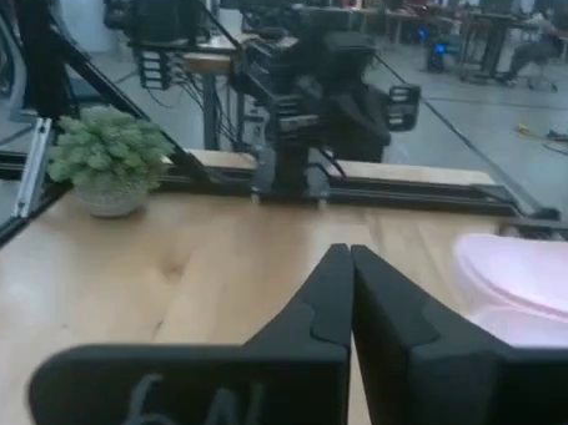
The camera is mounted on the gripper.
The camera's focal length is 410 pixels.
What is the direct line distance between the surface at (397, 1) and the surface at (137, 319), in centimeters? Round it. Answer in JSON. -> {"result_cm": 544}
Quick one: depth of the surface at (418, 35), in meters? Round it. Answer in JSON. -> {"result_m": 5.01}
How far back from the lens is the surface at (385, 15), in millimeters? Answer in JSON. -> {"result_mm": 4972}
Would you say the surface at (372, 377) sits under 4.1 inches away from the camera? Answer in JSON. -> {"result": true}
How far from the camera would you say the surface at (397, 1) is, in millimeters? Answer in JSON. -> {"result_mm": 4871}
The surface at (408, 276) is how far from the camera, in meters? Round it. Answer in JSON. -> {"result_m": 0.50}
